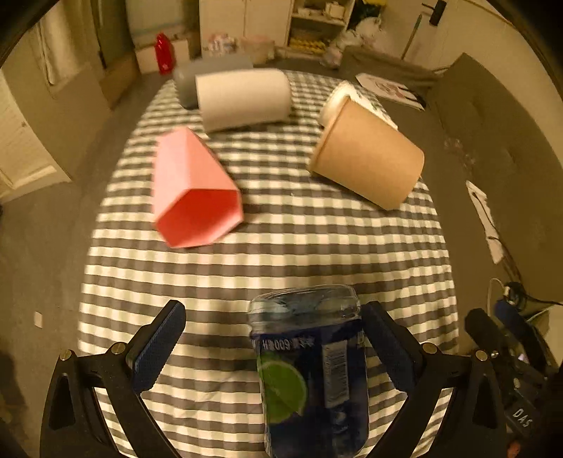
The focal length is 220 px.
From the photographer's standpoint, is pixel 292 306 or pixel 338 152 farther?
pixel 338 152

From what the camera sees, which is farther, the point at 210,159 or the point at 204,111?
the point at 204,111

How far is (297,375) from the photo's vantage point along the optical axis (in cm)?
9.0

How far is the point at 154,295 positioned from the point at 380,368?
0.643 ft

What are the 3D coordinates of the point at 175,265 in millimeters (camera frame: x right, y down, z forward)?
(-80, 20, 162)

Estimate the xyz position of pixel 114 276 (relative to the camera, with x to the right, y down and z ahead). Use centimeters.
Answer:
(-14.0, 3.1, 15.2)

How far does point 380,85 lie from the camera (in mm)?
703

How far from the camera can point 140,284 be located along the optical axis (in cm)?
15.3

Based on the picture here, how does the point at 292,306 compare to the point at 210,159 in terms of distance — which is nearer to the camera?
the point at 292,306

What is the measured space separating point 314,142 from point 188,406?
28.8 cm

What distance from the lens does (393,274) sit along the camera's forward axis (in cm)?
17.6

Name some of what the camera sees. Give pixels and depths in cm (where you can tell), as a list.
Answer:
- brown paper cup [369,159]: 14.9 cm
- white cup [243,99]: 18.1 cm
- grey cup [190,81]: 19.6 cm
- clear blue plastic cup [313,373]
- pink faceted cup [194,190]: 11.7 cm

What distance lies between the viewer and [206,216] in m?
0.147

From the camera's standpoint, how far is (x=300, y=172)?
210mm

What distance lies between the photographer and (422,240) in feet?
0.638

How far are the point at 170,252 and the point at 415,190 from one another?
0.910ft

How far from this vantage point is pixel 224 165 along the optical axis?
20.5 centimetres

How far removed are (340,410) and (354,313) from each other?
2.13 inches
